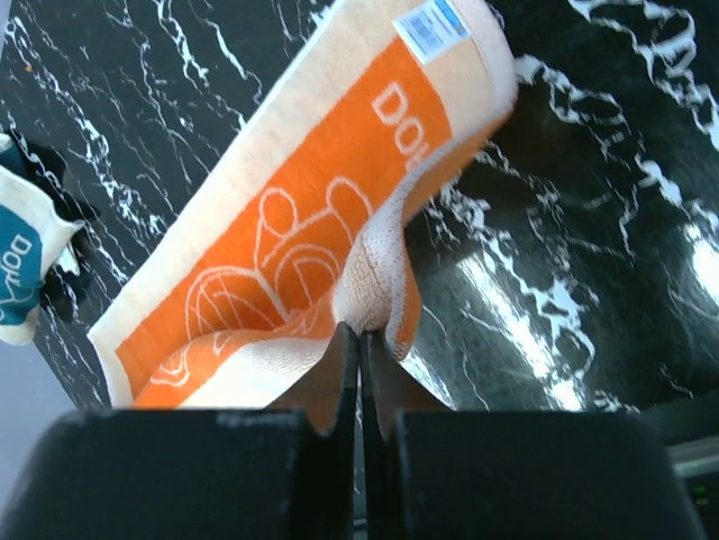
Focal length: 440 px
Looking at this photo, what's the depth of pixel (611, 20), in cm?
23.9 centimeters.
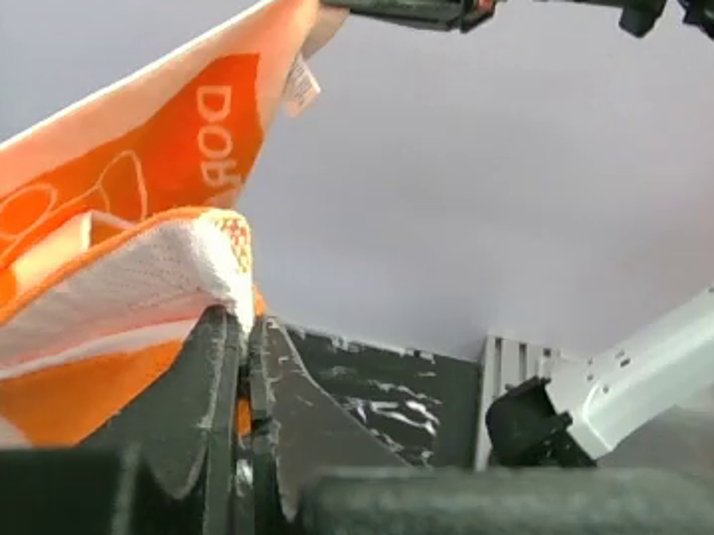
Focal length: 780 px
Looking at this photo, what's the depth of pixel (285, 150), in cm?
94.4 centimeters.
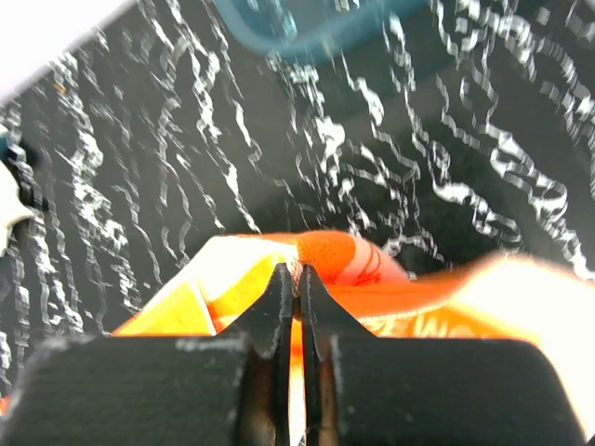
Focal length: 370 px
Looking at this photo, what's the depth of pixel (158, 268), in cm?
44.5 centimeters.
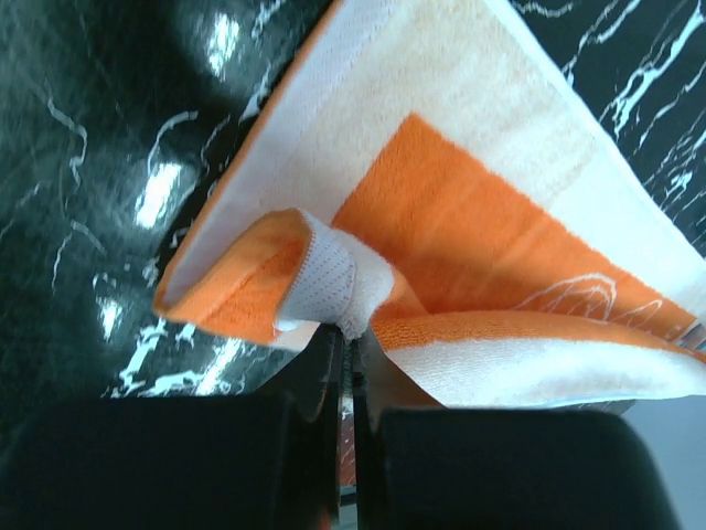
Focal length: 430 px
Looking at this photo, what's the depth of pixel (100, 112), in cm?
12.9 centimeters.
